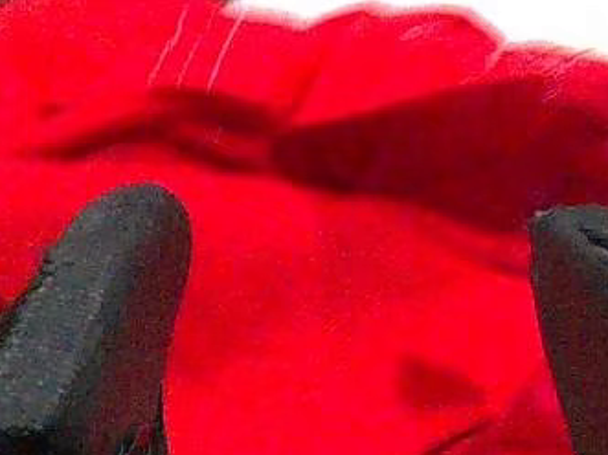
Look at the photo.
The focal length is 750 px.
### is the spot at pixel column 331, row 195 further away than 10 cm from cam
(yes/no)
yes

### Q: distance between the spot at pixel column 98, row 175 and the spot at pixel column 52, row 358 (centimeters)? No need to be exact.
Best guess: 11 cm.

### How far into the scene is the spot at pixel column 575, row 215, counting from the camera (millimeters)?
Maybe 91 mm.

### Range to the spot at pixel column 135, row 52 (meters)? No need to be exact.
Approximately 0.19 m.

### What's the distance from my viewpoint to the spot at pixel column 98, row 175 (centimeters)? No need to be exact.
Looks like 17 cm.

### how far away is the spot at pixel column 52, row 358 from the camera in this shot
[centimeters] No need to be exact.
6 cm from the camera.

